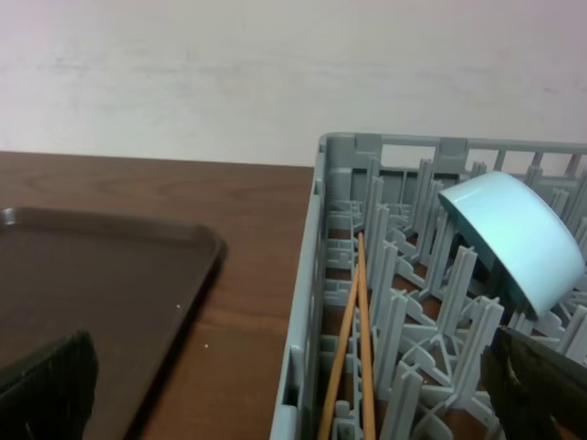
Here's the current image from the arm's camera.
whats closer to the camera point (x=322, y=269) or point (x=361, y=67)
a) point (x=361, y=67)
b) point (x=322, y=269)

b) point (x=322, y=269)

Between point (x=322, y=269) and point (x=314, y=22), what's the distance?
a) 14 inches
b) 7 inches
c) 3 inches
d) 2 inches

a) 14 inches

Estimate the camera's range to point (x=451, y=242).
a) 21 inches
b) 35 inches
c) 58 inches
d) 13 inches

d) 13 inches

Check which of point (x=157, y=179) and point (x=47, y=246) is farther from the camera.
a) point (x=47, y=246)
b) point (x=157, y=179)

b) point (x=157, y=179)

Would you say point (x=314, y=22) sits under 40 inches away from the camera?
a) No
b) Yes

b) Yes

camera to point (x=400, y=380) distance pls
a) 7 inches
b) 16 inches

a) 7 inches

